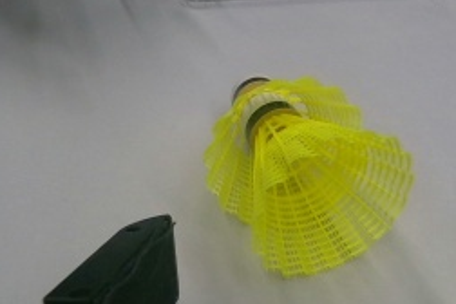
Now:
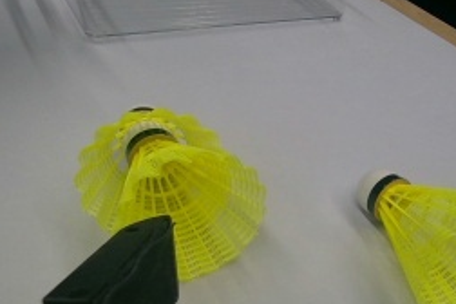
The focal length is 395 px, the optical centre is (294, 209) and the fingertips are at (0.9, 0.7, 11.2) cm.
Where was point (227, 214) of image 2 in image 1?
[355, 203]
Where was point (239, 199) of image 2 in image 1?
[373, 188]
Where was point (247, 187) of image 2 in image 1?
[387, 174]
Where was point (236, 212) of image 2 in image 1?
[366, 202]
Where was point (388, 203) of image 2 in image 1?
out of view
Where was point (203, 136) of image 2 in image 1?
[336, 112]
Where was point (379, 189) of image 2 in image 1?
out of view
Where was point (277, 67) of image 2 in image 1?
[384, 42]
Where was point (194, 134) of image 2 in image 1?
[323, 110]
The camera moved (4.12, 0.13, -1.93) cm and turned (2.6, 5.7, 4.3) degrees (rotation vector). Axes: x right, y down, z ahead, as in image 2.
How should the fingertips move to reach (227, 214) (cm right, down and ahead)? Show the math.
In image 1: (355, 203)
Lens distortion: small
With the camera's turn undone = (355, 203) rotated by (-2.6, -5.7, -4.3) degrees = (315, 218)
Disparity in x = 315 - 227 = 88 px
Pixels from centre = 315 - 294 = 21 px
Depth = (focal length · move right - pixels from centre · move ahead) / disparity = (395 · 4.12 - 21 · (-1.93)) / 88 = (1627.4 - (-40.53)) / 88 = 1667.93 / 88 = 19.0 cm
Right of the camera = (x - centre x) · depth / focal length = (227 - 294) · 19.0 / 395 = -3.2 cm
Down from the camera = (y - centre y) · depth / focal length = (214 - 209) · 19.0 / 395 = 0.2 cm
From the fingertips = (right, down, depth) - fingertips = (-3.2, 0.2, 19.0) - (0.9, 0.7, 11.2) = (-4.1, -0.5, 7.8) cm
Would the fingertips close on that exact spot? no
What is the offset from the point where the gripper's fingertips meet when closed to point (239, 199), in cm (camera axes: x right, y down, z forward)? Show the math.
In image 1: (373, 188)
Lens distortion: small
With the camera's turn undone = (373, 188) rotated by (-2.6, -5.7, -4.3) degrees = (332, 202)
Disparity in x = 332 - 239 = 93 px
Pixels from centre = 332 - 294 = 38 px
Depth = (focal length · move right - pixels from centre · move ahead) / disparity = (395 · 4.12 - 38 · (-1.93)) / 93 = (1627.4 - (-73.34)) / 93 = 1700.74 / 93 = 18.3 cm
Right of the camera = (x - centre x) · depth / focal length = (239 - 294) · 18.3 / 395 = -2.5 cm
Down from the camera = (y - centre y) · depth / focal length = (199 - 209) · 18.3 / 395 = -0.5 cm
From the fingertips = (right, down, depth) - fingertips = (-2.5, -0.5, 18.3) - (0.9, 0.7, 11.2) = (-3.4, -1.2, 7.1) cm
Would the fingertips close on that exact spot? no
